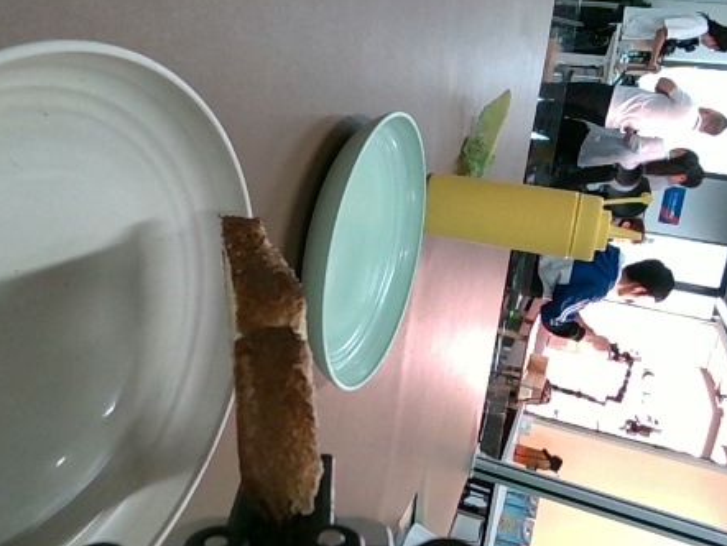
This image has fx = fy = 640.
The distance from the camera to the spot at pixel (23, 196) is 190 mm.
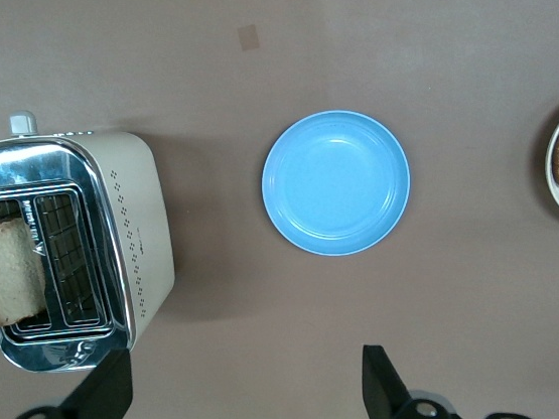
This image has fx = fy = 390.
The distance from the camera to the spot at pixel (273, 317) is 596 mm.
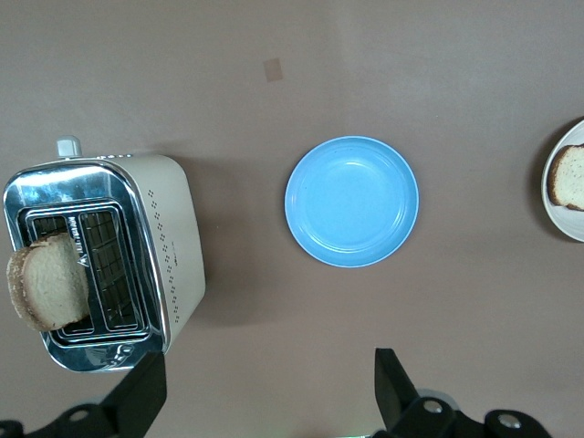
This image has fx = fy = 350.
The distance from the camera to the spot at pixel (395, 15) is 492 mm.
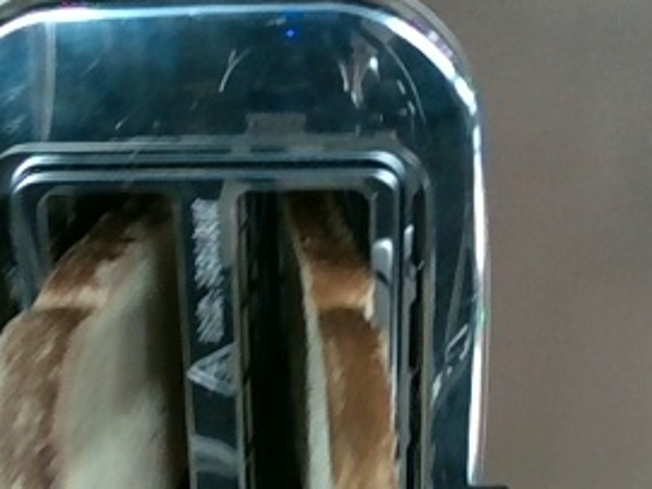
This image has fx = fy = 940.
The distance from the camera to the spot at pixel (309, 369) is 266 mm.
